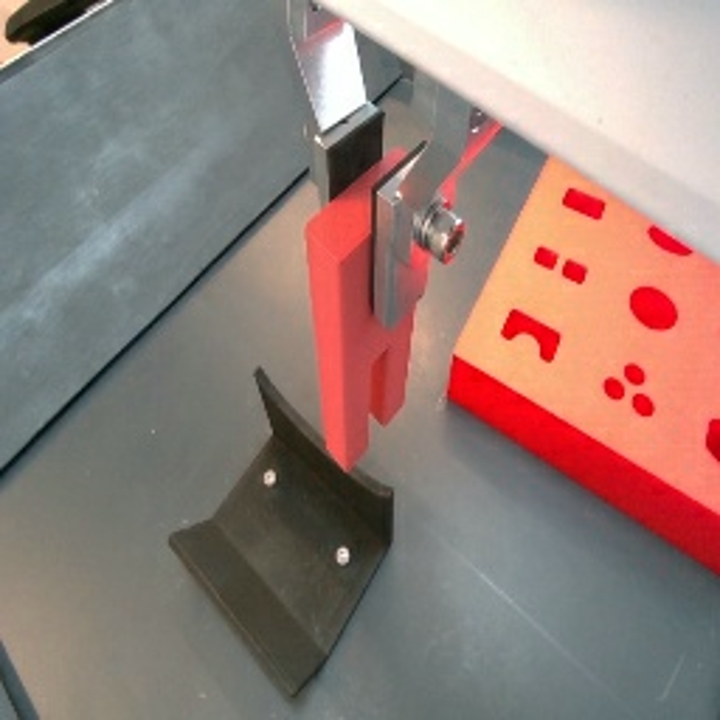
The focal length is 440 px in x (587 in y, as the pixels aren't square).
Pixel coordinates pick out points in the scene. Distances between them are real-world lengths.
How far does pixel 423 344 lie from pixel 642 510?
0.196 m

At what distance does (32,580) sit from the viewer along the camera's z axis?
336 millimetres

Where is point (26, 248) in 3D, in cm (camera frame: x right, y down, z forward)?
(-29.3, -7.5, 39.2)

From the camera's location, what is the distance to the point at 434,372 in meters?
0.395

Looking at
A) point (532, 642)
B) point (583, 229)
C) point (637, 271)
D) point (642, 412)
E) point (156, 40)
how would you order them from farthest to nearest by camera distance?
1. point (156, 40)
2. point (583, 229)
3. point (637, 271)
4. point (642, 412)
5. point (532, 642)

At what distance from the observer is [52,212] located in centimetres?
40.2

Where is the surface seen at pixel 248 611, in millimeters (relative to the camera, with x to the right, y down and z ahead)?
(-68, 125, 288)

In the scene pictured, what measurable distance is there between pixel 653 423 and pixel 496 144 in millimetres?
325

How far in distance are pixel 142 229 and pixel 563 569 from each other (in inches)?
17.24

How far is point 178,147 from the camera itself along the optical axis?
18.05 inches

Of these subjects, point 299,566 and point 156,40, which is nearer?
point 299,566

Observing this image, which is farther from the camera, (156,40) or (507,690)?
(156,40)

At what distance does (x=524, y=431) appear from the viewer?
1.131 feet

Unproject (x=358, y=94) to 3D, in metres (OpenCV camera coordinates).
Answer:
(0.002, -0.062, 0.136)

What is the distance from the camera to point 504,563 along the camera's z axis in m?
0.318

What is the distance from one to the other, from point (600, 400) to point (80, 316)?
1.467ft

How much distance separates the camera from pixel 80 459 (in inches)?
14.93

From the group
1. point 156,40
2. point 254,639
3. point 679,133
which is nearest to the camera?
point 679,133

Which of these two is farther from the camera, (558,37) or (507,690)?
(507,690)

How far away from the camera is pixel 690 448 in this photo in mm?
295

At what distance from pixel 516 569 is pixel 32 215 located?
0.468 meters

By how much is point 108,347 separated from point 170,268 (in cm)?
8.3

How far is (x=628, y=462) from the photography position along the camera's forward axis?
0.296 metres
